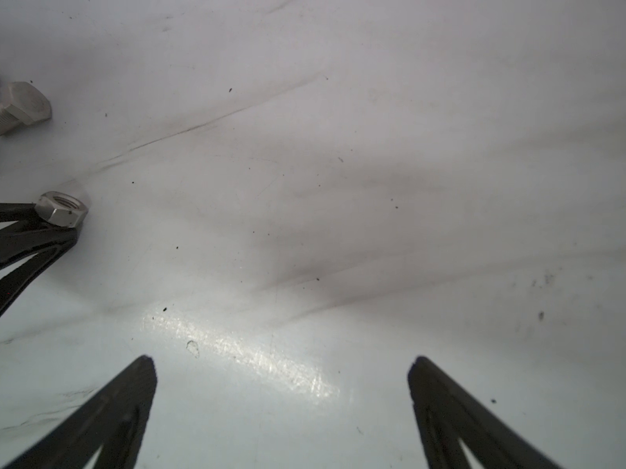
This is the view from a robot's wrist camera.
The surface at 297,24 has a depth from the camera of 155 millimetres.
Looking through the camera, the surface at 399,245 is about 157 millimetres away.
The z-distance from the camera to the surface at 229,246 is 161 millimetres.
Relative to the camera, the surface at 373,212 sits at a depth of 157 millimetres.
